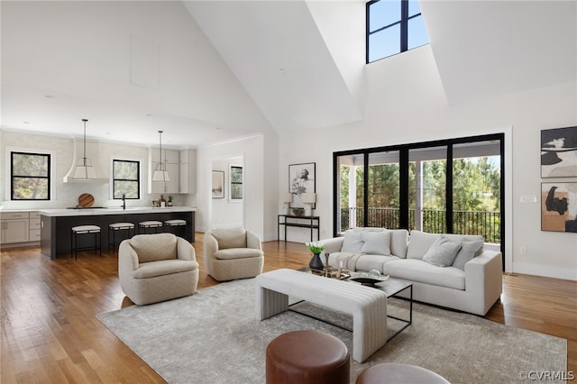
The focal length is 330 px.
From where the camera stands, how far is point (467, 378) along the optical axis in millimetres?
2215

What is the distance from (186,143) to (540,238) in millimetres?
8735

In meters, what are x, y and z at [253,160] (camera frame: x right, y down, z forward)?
(-0.92, -0.85, 8.72)

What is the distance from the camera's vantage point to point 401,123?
6453mm

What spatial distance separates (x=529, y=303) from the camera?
3.74 m

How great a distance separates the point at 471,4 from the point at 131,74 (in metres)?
5.54

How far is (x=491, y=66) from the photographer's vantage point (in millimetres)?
5020

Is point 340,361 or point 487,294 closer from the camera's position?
point 340,361

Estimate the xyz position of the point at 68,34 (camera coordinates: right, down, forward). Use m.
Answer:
(-3.52, -2.51, 5.23)

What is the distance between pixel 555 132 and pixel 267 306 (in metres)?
4.82

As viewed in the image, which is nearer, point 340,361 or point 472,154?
point 340,361

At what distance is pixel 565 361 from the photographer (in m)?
2.45

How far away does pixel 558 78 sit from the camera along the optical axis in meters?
4.73

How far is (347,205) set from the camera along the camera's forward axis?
24.6 feet

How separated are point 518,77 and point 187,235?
735 centimetres

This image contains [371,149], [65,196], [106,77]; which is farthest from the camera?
[65,196]

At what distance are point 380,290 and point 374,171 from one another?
4.45 m

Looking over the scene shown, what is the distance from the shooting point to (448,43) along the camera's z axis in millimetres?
5047

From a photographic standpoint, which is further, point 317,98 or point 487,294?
point 317,98

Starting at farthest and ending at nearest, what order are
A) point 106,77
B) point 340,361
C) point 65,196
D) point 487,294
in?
1. point 65,196
2. point 106,77
3. point 487,294
4. point 340,361

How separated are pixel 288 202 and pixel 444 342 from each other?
578 centimetres

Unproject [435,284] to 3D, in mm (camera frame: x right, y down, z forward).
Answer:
(1618, 1014, 3596)

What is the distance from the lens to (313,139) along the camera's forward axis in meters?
8.02
